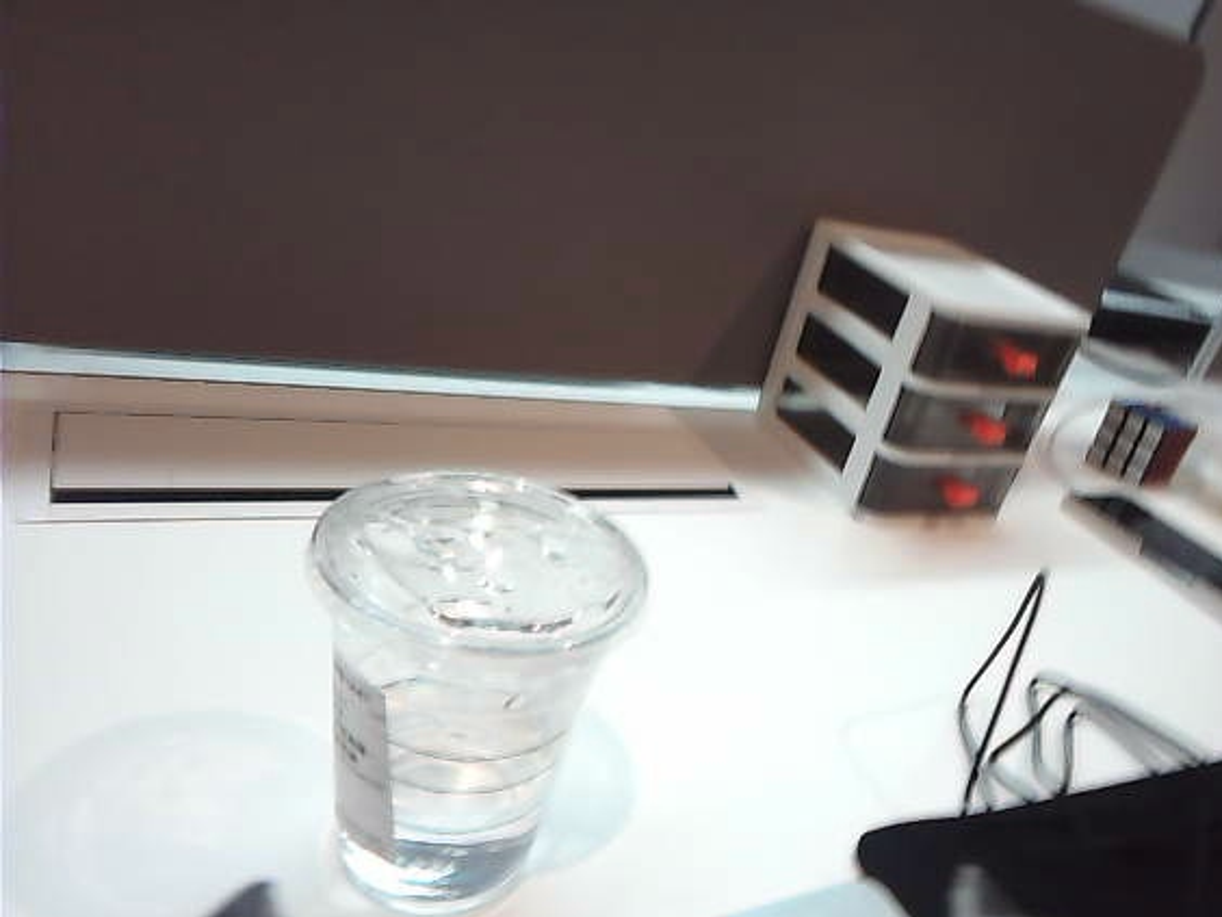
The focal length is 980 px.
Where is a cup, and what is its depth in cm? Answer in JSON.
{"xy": [477, 683], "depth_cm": 25.8}
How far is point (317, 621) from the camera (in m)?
0.427
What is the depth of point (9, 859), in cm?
29.6
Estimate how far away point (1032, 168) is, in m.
0.766
